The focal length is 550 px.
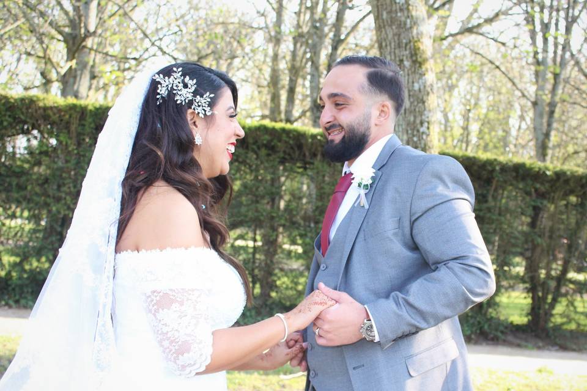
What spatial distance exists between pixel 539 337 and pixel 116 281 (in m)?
7.90

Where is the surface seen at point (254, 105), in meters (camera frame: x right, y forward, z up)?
(-2.40, 33.44, 5.49)

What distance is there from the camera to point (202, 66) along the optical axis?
2855 mm

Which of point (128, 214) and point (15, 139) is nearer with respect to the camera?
point (128, 214)

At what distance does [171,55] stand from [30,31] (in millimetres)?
5546

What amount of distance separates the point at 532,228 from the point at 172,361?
744 centimetres

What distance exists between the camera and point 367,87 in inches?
113

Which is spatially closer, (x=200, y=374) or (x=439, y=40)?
(x=200, y=374)

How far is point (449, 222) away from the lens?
7.71 feet

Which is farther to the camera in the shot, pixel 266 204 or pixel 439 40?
pixel 439 40

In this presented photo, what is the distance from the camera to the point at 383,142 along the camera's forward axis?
2.87m

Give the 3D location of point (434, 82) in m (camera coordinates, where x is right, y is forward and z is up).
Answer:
(1.35, 5.26, 1.08)

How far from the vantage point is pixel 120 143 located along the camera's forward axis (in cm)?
254

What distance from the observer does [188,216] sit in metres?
2.31

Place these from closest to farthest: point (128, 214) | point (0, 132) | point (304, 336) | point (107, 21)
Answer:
1. point (128, 214)
2. point (304, 336)
3. point (0, 132)
4. point (107, 21)

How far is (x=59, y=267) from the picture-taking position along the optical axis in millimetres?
2477

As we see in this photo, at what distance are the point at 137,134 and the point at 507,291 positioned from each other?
7212mm

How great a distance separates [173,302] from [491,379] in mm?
5176

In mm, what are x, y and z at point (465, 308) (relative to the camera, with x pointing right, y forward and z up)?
(733, 2346, -485)

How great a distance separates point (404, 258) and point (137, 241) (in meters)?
1.17

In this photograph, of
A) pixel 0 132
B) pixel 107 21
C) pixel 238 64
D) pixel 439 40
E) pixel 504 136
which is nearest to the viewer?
pixel 0 132

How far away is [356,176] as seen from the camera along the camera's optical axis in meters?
2.70

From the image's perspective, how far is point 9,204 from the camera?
7.76 metres
